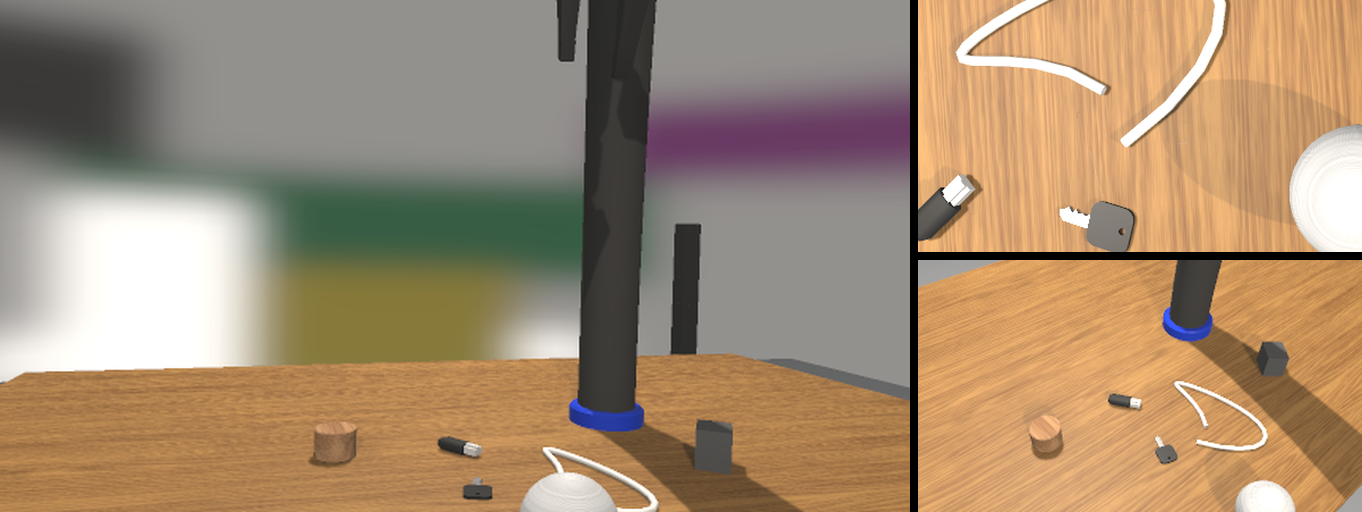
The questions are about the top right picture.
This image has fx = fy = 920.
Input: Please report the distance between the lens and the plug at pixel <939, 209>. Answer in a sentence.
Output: Along the camera's viewing axis, the plug at pixel <939, 209> is 541 millimeters out.
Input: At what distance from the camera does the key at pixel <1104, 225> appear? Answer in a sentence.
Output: The camera sees the key at pixel <1104, 225> at a depth of 516 millimeters.
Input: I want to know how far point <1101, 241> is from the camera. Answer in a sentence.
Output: From the lens, point <1101, 241> is about 517 millimeters away.
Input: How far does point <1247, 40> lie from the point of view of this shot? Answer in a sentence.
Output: In this image, the depth of point <1247, 40> is roughly 487 millimeters.
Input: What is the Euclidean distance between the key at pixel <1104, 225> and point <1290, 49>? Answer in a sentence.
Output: The direct distance between the key at pixel <1104, 225> and point <1290, 49> works out to 141 millimeters.
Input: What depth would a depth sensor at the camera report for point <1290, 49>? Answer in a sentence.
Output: The z-distance from the camera to point <1290, 49> is 479 millimeters.
